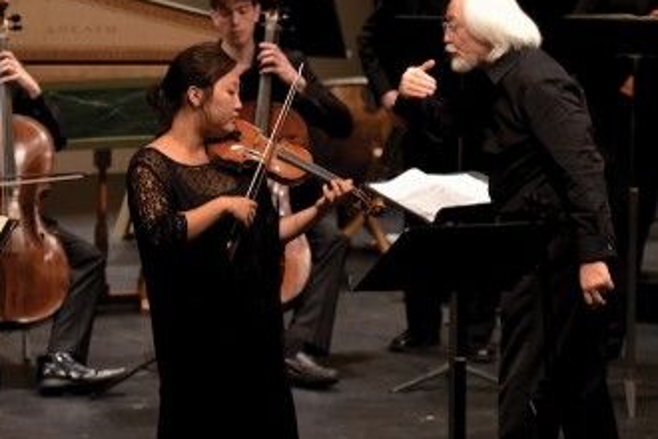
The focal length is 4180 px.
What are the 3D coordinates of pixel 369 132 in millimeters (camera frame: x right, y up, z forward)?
(170, 360, 17351)

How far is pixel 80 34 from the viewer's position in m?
15.9

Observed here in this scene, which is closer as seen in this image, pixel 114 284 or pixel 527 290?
pixel 527 290

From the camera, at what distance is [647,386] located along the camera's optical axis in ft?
46.1

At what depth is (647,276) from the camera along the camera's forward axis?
16372 millimetres

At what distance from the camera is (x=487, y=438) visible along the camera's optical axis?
41.8 feet

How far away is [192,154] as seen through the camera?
971 cm

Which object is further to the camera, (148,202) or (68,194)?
(68,194)

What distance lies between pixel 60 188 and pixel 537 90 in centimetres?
1120

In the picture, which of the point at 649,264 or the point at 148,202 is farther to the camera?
the point at 649,264

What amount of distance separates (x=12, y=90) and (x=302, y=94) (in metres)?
0.97

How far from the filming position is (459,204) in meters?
10.2

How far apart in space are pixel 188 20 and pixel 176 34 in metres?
0.07

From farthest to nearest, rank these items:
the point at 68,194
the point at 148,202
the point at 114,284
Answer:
the point at 68,194
the point at 114,284
the point at 148,202

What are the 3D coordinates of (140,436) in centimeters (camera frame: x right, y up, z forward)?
(-57, -66, 1274)

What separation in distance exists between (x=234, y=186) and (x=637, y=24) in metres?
3.85

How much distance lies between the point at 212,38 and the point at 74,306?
2.27 meters

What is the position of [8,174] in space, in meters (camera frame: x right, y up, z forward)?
(-1.03, 0.14, 13.39)

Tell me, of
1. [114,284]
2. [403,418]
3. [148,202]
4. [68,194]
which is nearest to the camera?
[148,202]

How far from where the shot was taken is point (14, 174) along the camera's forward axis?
1342 centimetres

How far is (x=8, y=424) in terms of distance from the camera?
12973 mm

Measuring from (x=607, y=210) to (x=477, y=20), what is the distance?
580 millimetres

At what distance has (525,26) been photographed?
418 inches
